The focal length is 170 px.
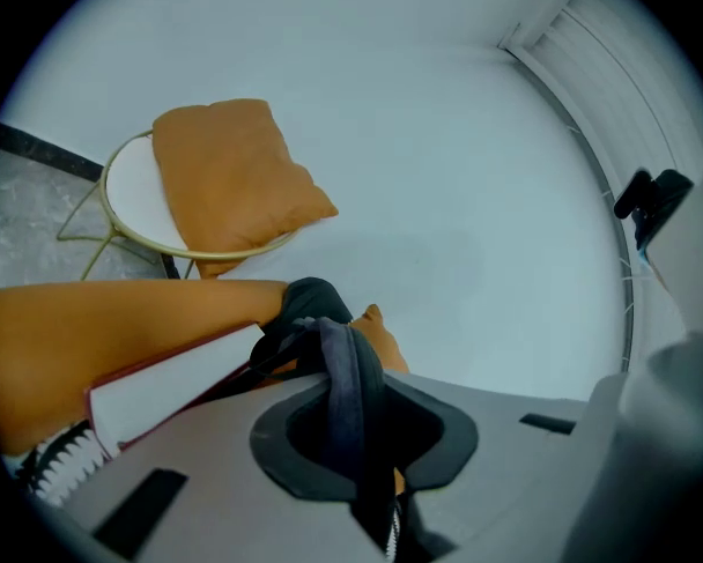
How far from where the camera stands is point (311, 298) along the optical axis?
483 mm

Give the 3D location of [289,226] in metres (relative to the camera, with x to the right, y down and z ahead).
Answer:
(-0.149, -0.134, 0.401)

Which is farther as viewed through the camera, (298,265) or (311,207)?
(298,265)

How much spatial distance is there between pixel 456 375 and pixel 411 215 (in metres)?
0.60

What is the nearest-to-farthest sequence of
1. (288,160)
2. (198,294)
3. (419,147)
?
(198,294) < (288,160) < (419,147)

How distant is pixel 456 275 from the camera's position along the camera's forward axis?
54.0 cm

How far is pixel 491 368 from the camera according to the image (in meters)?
0.53

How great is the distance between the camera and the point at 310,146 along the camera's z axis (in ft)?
1.73

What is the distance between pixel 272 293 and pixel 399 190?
0.50 meters

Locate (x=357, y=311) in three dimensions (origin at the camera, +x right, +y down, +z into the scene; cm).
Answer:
(2.0, 9.7, 55.6)

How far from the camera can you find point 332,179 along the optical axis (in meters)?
0.53

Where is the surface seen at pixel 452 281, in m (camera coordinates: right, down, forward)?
(0.343, -0.001, 0.541)

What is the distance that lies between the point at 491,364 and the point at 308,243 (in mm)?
825

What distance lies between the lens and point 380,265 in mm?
550

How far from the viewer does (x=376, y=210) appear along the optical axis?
54.3 centimetres

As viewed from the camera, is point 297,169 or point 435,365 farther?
point 435,365

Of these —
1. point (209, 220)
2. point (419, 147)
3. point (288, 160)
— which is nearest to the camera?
point (209, 220)

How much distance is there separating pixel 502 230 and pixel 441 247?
289mm

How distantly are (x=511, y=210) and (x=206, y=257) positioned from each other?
97.0cm

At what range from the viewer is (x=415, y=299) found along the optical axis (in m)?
0.55

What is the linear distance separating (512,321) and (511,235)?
0.34 meters

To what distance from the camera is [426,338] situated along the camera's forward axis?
0.54m

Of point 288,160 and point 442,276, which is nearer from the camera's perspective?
point 288,160
